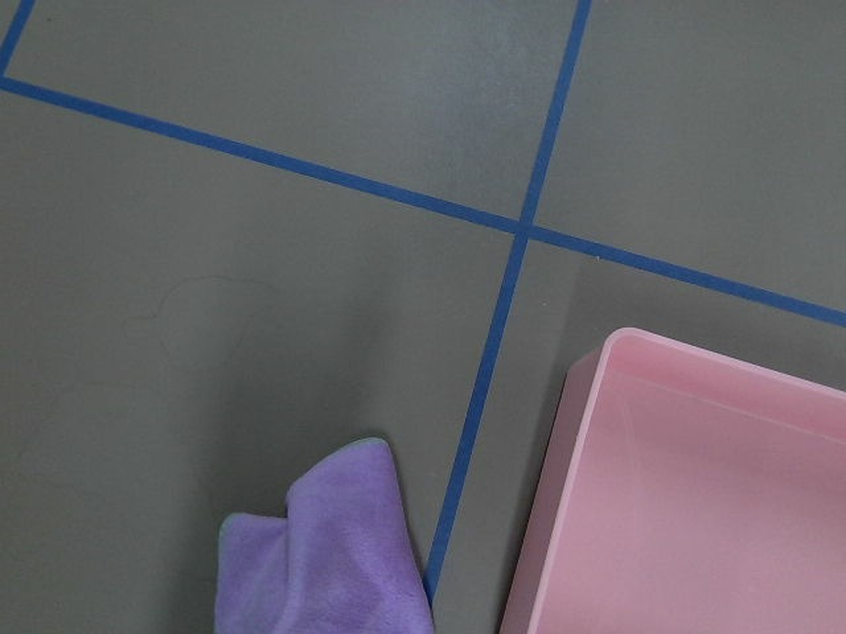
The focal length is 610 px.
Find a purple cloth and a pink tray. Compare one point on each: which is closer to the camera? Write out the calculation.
Purple cloth: pixel (327, 568), depth ≈ 33.0 cm
Pink tray: pixel (689, 511), depth ≈ 40.9 cm
Comparison: 33.0 < 40.9
Closer: purple cloth
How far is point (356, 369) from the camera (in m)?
0.420
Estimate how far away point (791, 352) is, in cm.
43.1
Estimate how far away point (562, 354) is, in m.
0.425
